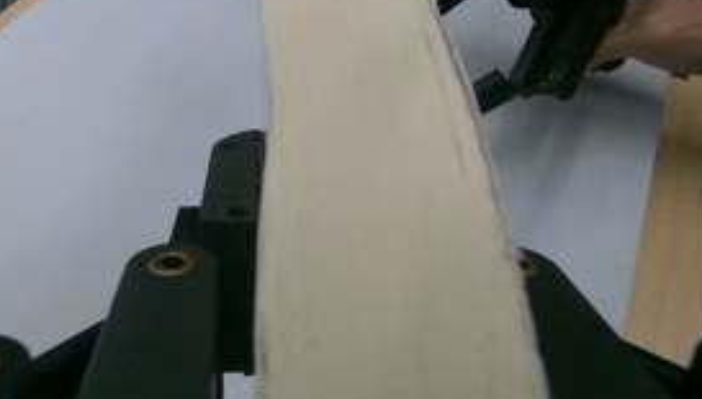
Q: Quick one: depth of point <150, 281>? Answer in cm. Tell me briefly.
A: In this image, the depth of point <150, 281> is roughly 7.5 cm.
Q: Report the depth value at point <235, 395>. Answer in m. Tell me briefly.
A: The camera sees point <235, 395> at a depth of 0.284 m.
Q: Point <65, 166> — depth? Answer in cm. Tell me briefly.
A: Seen from the camera, point <65, 166> lies at a depth of 35.9 cm.
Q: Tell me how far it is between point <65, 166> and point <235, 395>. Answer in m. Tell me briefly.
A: As the crow flies, point <65, 166> to point <235, 395> is 0.198 m.
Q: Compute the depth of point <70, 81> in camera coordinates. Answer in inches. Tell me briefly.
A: Point <70, 81> has a depth from the camera of 16.0 in.
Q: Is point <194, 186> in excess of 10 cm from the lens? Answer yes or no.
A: yes
